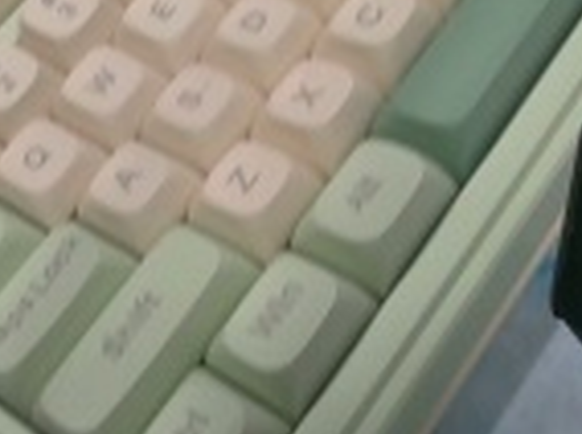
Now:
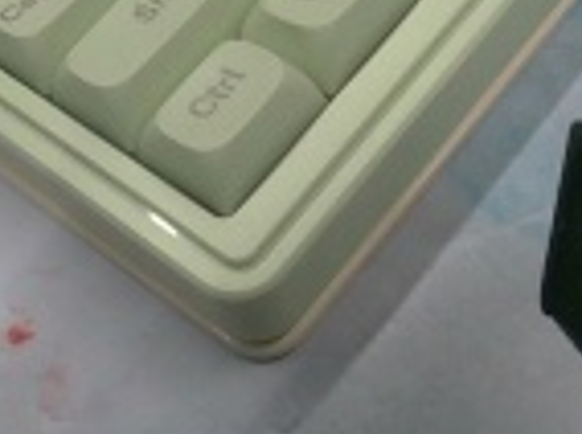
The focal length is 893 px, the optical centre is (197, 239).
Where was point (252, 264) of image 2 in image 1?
out of view
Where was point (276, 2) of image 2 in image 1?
[236, 337]
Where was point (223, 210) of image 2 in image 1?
out of view
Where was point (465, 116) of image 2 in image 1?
[428, 419]
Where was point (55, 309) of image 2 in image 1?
out of view
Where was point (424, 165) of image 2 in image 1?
out of view
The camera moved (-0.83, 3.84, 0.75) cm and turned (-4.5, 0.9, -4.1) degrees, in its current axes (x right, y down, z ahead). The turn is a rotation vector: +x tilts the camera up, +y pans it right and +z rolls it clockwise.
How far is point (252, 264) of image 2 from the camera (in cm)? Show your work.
In image 1: out of view, so can't triangulate
Depth ≈ 11.9 cm
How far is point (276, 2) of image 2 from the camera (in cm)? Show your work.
In image 1: (236, 337)
Lens distortion: small
With the camera's turn undone = (236, 337) rotated by (4.5, -0.9, 4.1) degrees = (217, 269)
Disparity in y = 269 − 2 = 267 px
Pixels from centre = 269 − 239 = 30 px
Depth = (focal length × move down − pixels from centre × move ahead) / disparity = (893 × 3.84 − 30 × 0.75) / 267 = (3429.12 − 22.5) / 267 = 3406.62 / 267 = 12.8 cm
